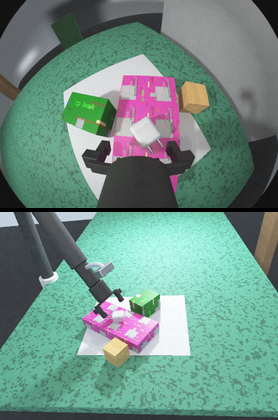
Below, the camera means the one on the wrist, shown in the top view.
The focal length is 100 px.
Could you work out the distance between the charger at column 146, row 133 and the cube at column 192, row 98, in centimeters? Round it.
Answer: 12 cm
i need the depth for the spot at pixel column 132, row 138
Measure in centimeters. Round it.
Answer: 16 cm
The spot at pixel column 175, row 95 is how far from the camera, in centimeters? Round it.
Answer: 19 cm
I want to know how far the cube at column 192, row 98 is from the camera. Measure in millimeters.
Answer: 172 mm
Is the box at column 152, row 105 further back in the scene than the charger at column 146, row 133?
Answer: yes
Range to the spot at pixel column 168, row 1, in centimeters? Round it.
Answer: 34 cm
